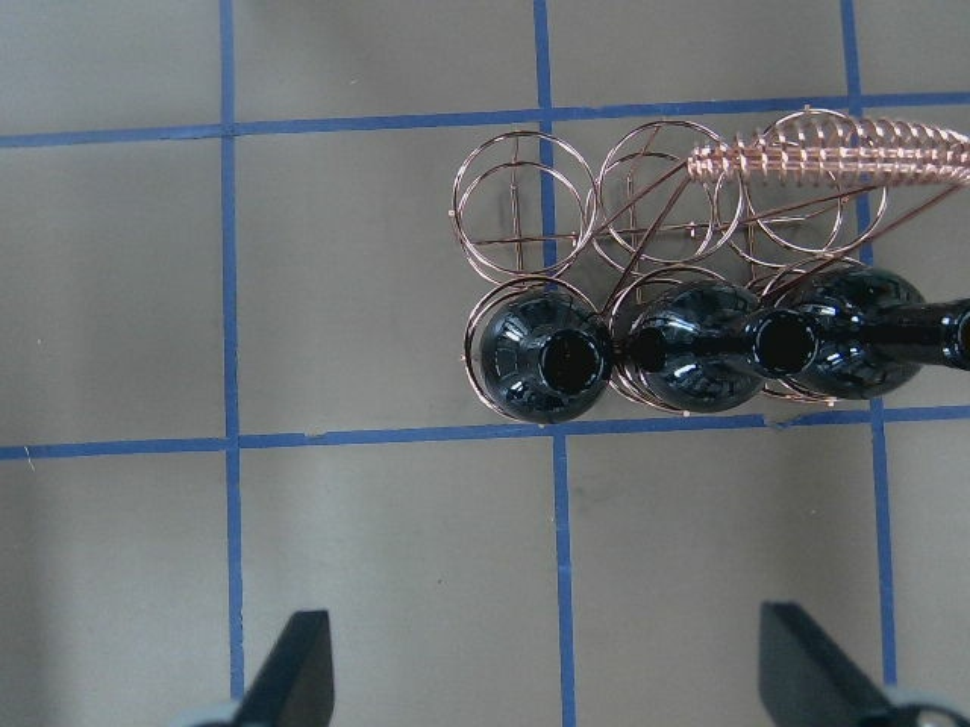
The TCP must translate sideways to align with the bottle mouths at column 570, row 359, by 1.9 cm to the right.
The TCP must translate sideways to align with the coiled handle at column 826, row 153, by 8.6 cm to the right.
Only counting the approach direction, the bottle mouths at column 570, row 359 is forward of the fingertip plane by 11.4 cm.
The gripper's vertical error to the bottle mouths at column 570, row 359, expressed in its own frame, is 5.0 cm up.
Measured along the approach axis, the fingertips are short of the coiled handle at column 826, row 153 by 5.2 cm.
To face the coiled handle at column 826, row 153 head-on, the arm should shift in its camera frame up.
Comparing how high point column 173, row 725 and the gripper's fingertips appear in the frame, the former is lower.
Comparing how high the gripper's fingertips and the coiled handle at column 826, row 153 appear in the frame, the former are lower.
